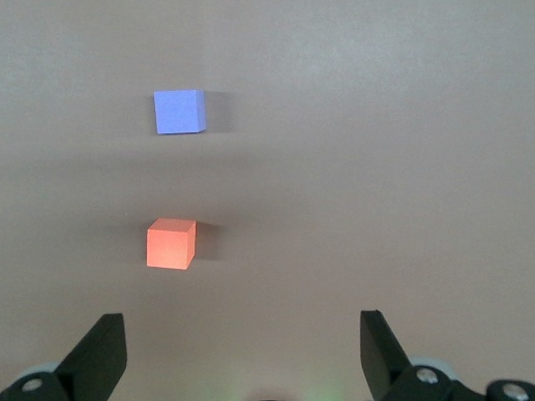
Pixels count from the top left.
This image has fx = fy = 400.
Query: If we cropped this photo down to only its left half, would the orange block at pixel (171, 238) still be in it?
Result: Yes
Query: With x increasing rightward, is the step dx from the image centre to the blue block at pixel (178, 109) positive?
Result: No
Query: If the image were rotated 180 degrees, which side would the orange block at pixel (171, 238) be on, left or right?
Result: Right
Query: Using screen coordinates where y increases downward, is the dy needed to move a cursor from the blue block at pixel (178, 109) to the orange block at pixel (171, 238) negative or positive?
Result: Positive
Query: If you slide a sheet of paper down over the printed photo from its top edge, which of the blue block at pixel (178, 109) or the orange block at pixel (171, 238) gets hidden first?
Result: The blue block
